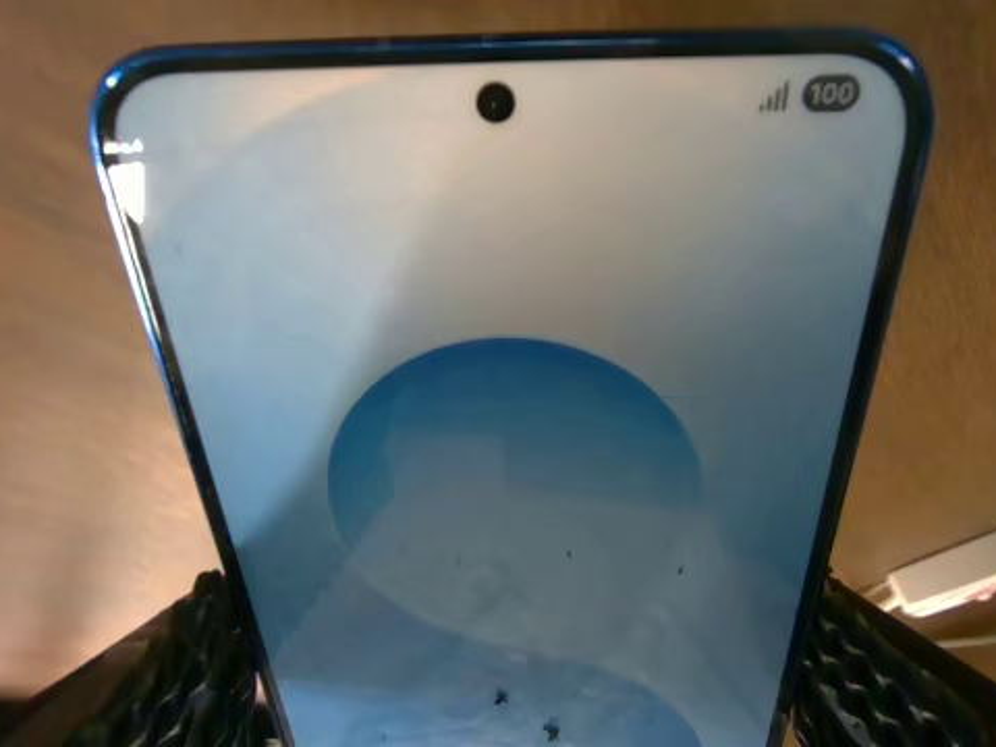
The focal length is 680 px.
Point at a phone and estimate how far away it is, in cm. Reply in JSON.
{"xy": [511, 256], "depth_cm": 6.4}
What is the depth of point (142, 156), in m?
0.062
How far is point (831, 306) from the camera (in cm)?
6.5
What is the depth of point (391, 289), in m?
0.066
